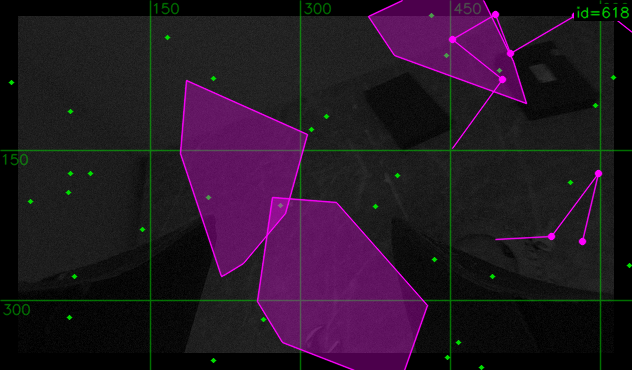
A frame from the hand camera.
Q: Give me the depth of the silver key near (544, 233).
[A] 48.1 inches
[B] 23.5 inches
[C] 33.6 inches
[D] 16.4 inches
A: [D]
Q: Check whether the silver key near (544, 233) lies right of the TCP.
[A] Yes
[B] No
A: [A]
